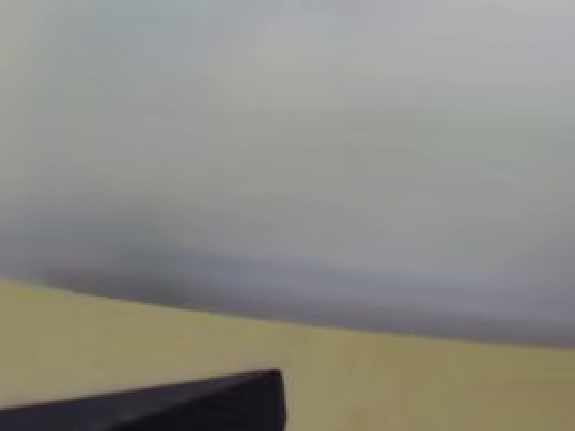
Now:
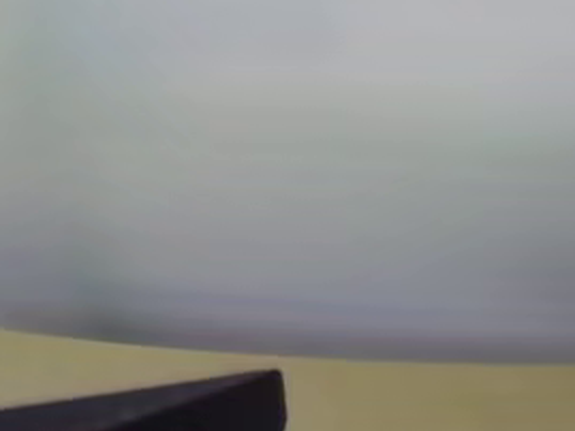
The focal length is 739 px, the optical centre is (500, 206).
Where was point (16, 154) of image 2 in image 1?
[74, 112]
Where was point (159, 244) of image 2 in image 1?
[215, 210]
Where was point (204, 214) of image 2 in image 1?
[265, 182]
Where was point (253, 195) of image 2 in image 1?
[318, 165]
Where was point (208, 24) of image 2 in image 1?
out of view
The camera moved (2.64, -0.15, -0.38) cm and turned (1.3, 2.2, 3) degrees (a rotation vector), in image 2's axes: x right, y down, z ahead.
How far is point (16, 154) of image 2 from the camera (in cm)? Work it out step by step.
Match in image 1: (74, 112)
Lens distortion: too large to triangulate
Depth by eye: about 41.1 cm
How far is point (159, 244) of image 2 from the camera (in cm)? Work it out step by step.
Match in image 1: (215, 210)
Lens distortion: too large to triangulate
Depth by eye: about 50.0 cm
